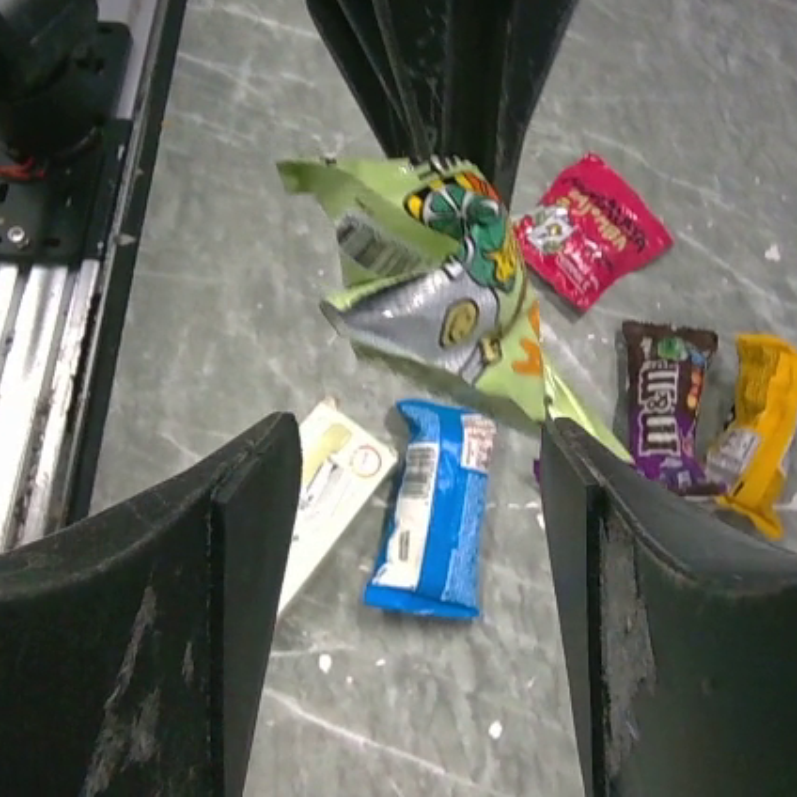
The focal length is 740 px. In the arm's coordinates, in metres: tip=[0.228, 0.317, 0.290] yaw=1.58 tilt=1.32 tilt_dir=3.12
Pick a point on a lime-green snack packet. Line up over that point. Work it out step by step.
Lime-green snack packet: pixel (440, 294)
Spot straight below the gripper: (392, 581)
Error right in the picture ≈ -0.001 m
Error up in the picture ≈ 0.017 m
Picture right, in the arm's axes = (cos(yaw), sin(yaw)) = (cos(1.58), sin(1.58)) = (-0.009, 1.000)
Picture up, in the arm's axes = (-sin(yaw), cos(yaw)) = (-1.000, -0.009)
Move = error right × picture right + error up × picture up = -0.001 × (-0.009, 1.000) + 0.017 × (-1.000, -0.009) = (-0.017, -0.001) m
New position = tip + move = (0.228, 0.317) + (-0.017, -0.001) = (0.211, 0.316) m
Distance to move = √((-0.017)² + (-0.001)²) = 0.017 m
Lined up already (within 0.02 m)? 0.017 < 0.02, so yes
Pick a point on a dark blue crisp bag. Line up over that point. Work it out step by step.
Dark blue crisp bag: pixel (427, 561)
Spot straight below the gripper: (392, 581)
Error right in the picture ≈ 0.018 m
Error up in the picture ≈ 0.010 m
Picture right, in the arm's axes = (cos(yaw), sin(yaw)) = (cos(1.58), sin(1.58)) = (-0.009, 1.000)
Picture up, in the arm's axes = (-sin(yaw), cos(yaw)) = (-1.000, -0.009)
Move = error right × picture right + error up × picture up = 0.018 × (-0.009, 1.000) + 0.010 × (-1.000, -0.009) = (-0.010, 0.018) m
New position = tip + move = (0.228, 0.317) + (-0.010, 0.018) = (0.218, 0.335) m
Distance to move = √((-0.010)² + 0.018²) = 0.021 m
Lined up already (within 0.02 m)? 0.021 ≥ 0.02, so no
